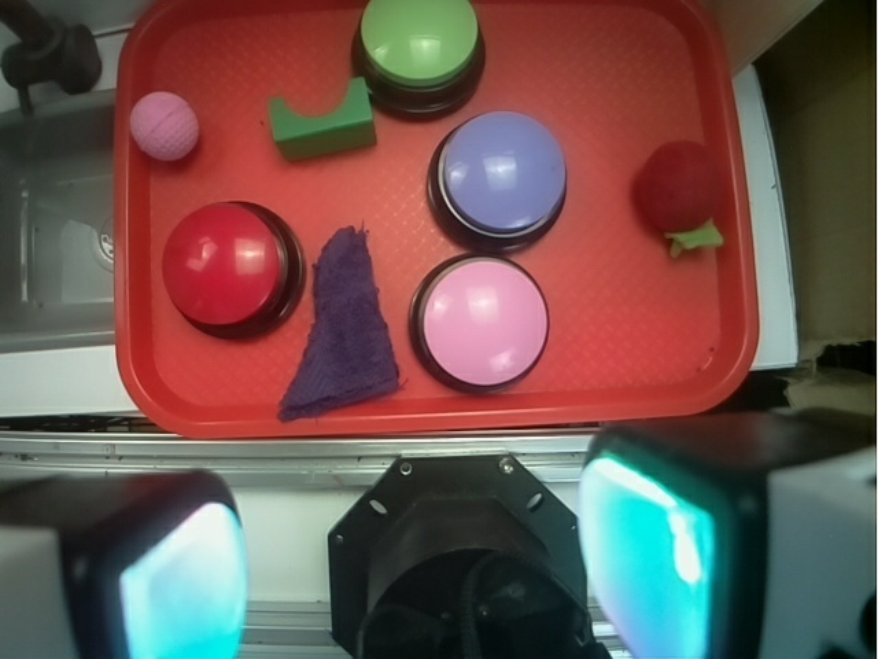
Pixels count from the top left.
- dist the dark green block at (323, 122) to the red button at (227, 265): 4.0 inches
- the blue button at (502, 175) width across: 2.9 inches
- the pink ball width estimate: 1.6 inches
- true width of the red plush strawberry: 1.8 inches
